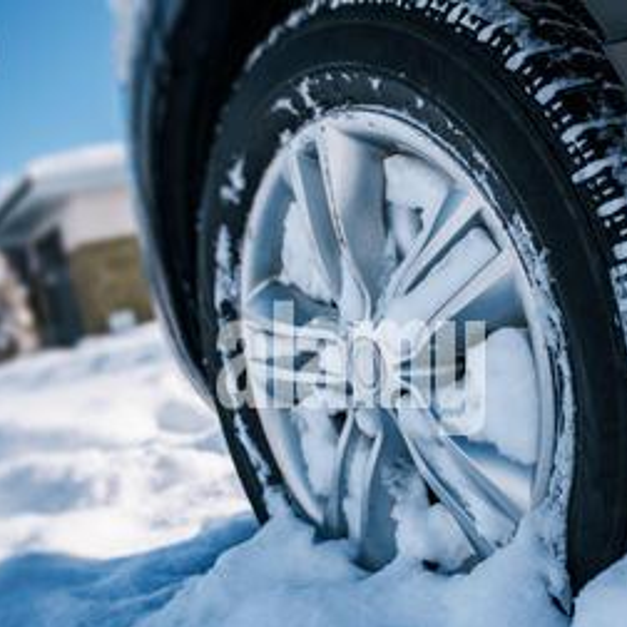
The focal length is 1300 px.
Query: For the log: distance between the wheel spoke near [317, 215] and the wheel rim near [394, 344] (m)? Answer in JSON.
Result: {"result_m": 0.17}
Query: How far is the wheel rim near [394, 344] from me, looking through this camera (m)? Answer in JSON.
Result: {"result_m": 1.22}
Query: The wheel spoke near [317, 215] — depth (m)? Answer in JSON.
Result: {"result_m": 1.30}
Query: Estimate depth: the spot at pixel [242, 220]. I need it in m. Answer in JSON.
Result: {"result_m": 1.39}
